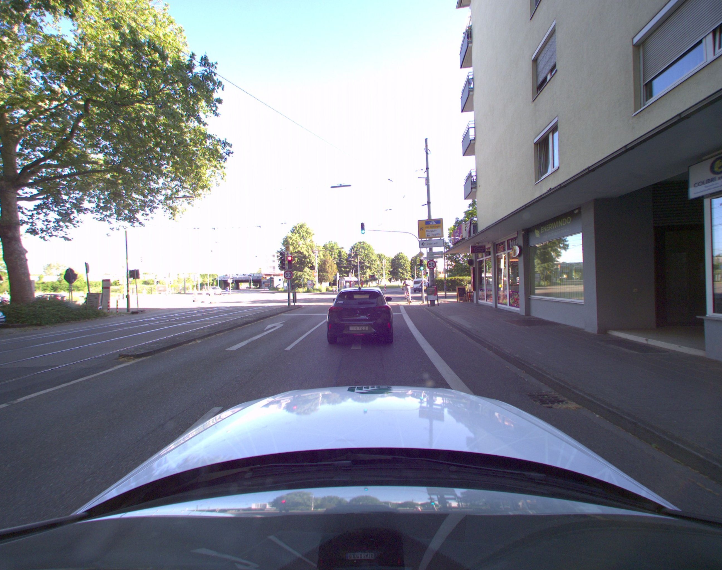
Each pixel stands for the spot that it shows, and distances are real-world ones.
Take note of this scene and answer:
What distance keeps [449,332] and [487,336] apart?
58.7 inches

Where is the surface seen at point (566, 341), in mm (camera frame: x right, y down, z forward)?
(4348, 1233, 5860)

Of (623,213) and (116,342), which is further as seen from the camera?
(116,342)

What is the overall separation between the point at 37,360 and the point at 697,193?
1265cm

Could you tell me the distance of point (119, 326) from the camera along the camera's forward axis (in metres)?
11.0

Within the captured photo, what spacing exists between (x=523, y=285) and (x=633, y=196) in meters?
4.30

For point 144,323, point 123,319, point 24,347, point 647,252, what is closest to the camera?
point 647,252

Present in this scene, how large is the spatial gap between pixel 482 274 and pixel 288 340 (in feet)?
41.3

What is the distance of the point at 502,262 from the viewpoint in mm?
12872

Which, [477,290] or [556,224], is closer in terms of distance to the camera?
[556,224]

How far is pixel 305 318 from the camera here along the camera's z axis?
12168mm

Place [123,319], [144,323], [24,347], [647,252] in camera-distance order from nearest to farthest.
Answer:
[647,252]
[24,347]
[144,323]
[123,319]

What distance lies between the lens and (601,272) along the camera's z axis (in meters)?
6.39

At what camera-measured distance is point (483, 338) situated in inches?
264

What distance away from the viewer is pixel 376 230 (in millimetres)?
20360

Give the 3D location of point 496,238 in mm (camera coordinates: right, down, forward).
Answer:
(5871, -1984, 12140)

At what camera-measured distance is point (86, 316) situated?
1458 centimetres

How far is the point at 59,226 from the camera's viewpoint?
56.1 ft

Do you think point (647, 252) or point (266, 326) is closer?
point (647, 252)

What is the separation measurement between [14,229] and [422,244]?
2170 centimetres

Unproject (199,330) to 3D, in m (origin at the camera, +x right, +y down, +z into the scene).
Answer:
(-5.23, 1.46, 8.46)

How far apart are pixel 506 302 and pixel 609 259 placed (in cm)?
569

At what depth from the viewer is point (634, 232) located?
20.7 ft
